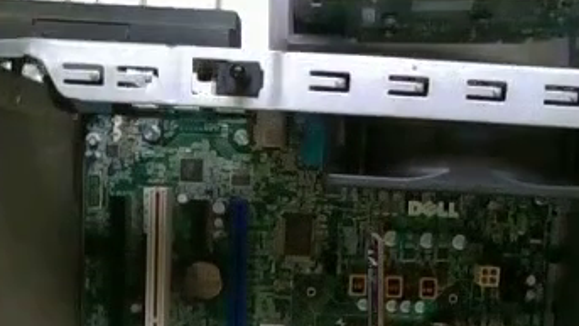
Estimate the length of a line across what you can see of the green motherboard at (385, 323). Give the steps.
Real span ~ 24.7 cm
Edge pixels: (85, 323), (551, 323)
Apparent span = 551 - 85 = 466 px
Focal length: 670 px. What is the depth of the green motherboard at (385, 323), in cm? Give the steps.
Distance from the camera = focal length * real span / apparent span = 670 * 24.7 / 466 = 35.5 cm
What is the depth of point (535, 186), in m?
0.20
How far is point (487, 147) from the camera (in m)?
0.20
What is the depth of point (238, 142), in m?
0.34
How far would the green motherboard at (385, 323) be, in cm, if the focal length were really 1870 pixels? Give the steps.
Distance from the camera = focal length * real span / apparent span = 1870 * 24.7 / 466 = 99.1 cm
